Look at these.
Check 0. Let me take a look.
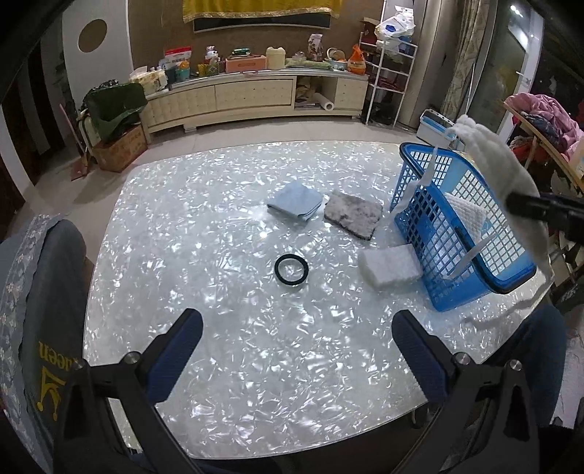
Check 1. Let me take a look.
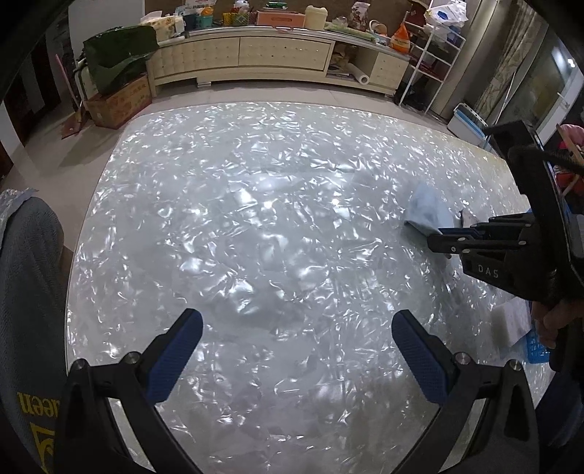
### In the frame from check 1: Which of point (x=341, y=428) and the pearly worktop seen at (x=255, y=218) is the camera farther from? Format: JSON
{"value": "pearly worktop seen at (x=255, y=218)"}

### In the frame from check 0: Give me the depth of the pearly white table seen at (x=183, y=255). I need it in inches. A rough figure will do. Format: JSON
{"value_in": 12}

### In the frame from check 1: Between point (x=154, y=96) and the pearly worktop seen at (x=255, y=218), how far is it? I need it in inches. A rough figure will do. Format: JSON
{"value_in": 56}

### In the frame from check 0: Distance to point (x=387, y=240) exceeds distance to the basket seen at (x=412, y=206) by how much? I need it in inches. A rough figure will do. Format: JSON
{"value_in": 2}

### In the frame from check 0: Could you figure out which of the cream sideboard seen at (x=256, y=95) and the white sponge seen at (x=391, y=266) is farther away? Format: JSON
{"value": "cream sideboard"}

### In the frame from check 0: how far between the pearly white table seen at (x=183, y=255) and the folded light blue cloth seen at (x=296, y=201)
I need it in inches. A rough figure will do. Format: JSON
{"value_in": 8}

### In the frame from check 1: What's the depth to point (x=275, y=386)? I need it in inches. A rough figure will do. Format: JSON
{"value_in": 5}

